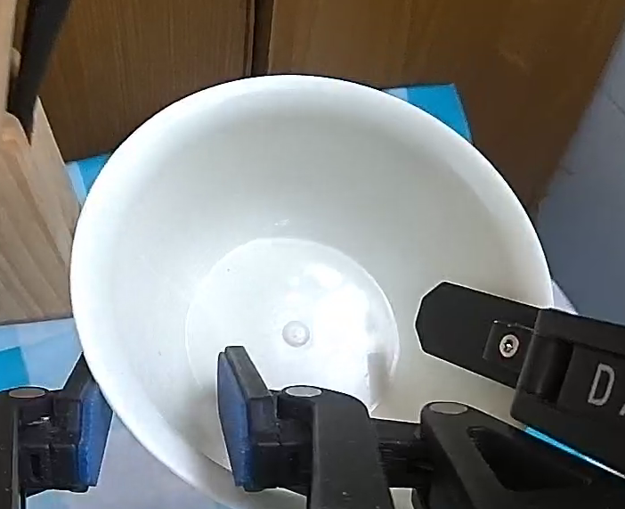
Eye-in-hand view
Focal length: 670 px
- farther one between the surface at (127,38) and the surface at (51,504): surface at (127,38)
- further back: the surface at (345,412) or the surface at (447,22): surface at (447,22)
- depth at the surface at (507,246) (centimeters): 16.4
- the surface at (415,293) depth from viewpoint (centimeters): 18.2
